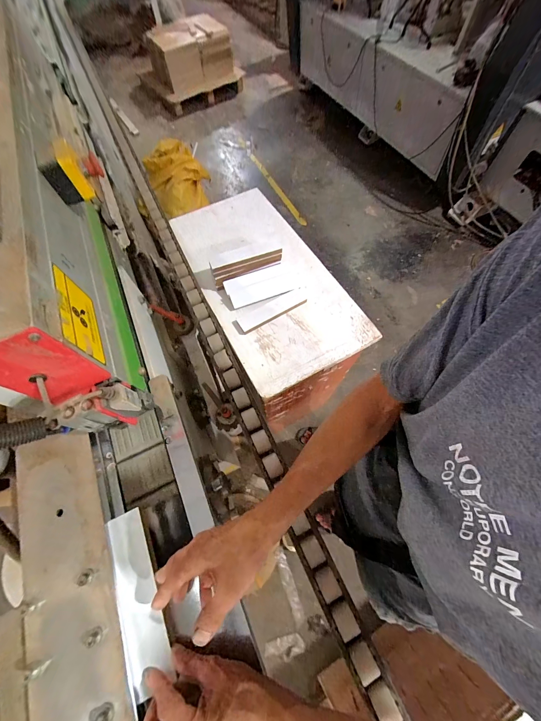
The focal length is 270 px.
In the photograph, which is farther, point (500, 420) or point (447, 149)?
point (447, 149)

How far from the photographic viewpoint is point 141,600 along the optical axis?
334 millimetres

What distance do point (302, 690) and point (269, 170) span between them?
2874 mm

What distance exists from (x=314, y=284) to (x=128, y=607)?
724 millimetres

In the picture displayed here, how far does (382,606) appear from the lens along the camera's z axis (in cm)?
41.2

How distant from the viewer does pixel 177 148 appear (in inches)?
61.44

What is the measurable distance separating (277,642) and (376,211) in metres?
2.521

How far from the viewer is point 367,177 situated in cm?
201.6

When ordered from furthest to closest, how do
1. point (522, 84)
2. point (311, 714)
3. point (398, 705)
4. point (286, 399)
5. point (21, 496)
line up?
point (522, 84) → point (286, 399) → point (21, 496) → point (398, 705) → point (311, 714)

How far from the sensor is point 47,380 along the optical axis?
0.976ft

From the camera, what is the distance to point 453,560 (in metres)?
0.221

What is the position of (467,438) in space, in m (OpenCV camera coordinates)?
(0.159, 0.063, 0.214)

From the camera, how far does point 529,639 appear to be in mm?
175

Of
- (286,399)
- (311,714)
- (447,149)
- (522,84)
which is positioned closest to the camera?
(311,714)

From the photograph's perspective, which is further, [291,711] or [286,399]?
[286,399]

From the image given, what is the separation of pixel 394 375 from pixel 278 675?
124.7 centimetres

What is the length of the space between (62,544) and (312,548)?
1.113 ft

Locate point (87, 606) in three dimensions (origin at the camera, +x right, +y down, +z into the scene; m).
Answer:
(-0.226, 0.303, 0.327)

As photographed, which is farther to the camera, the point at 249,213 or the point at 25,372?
the point at 249,213

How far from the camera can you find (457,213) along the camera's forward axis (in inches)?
80.81

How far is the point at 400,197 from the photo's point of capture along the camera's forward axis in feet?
6.882

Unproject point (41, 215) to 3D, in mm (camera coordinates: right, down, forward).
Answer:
(-309, -195, 358)

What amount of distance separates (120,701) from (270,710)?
169 millimetres
